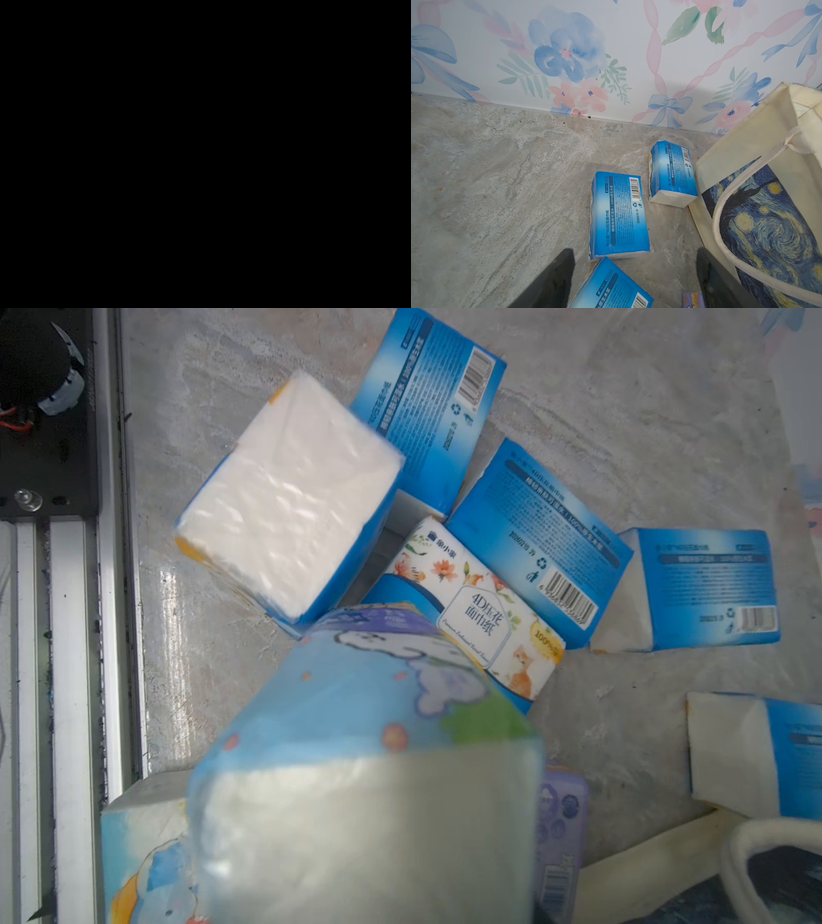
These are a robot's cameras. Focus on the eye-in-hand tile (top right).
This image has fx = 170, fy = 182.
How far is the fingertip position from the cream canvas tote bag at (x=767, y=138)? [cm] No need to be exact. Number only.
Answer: 27
